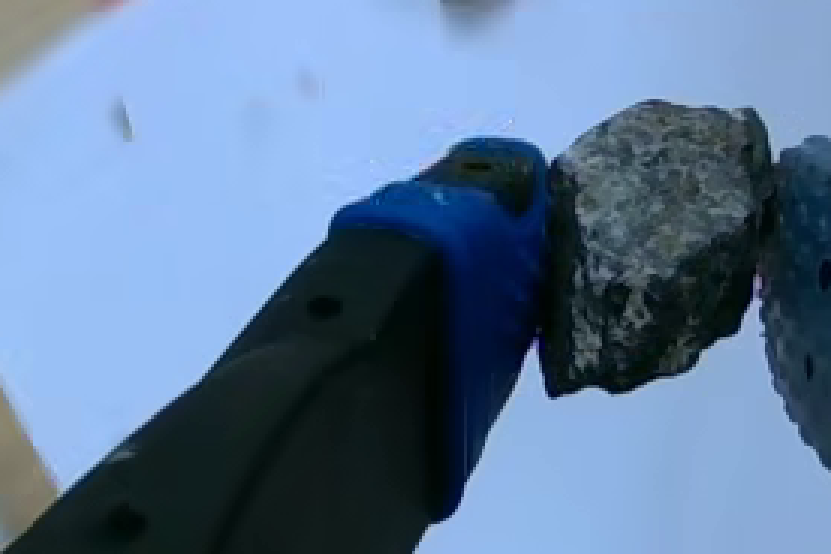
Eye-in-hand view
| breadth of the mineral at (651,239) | 2.4 centimeters |
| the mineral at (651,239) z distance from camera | 13.2 centimeters |
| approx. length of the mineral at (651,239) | 3.5 centimeters |
